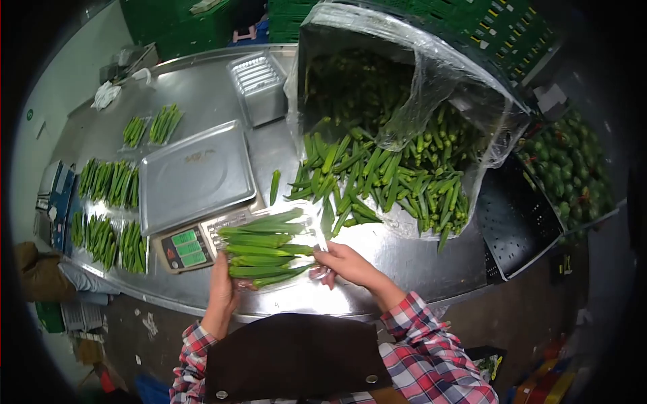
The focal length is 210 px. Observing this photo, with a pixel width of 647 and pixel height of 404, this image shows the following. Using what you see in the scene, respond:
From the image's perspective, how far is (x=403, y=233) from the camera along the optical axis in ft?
1.849

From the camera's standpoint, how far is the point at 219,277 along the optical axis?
31.3 centimetres

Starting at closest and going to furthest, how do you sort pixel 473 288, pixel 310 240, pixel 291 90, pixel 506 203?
pixel 310 240 < pixel 291 90 < pixel 473 288 < pixel 506 203

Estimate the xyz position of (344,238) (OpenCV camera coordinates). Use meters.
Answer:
(0.044, 0.095, 0.543)

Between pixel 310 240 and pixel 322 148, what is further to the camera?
pixel 322 148

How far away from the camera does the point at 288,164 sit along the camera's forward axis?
60.2cm

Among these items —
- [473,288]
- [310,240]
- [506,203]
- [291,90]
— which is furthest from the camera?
[506,203]

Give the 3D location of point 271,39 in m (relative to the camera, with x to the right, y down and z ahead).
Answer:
(-0.512, -1.480, 1.400)

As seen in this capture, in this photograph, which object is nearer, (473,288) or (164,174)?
(164,174)

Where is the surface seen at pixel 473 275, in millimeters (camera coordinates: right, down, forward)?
(498, 249, 549)

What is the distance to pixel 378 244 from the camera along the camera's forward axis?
1.793 feet

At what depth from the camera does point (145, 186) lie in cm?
39.2

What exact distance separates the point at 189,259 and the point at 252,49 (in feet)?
2.930

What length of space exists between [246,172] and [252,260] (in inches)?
8.40

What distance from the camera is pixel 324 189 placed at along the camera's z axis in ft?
1.806

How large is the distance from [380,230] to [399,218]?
0.074 meters

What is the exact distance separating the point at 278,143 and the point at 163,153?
0.360m

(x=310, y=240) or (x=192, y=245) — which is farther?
(x=192, y=245)

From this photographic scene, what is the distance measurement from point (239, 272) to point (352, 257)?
0.201 metres

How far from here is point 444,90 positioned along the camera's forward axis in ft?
1.117

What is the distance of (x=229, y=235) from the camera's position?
0.352 metres

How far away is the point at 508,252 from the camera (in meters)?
0.708

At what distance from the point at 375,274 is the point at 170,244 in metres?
0.484
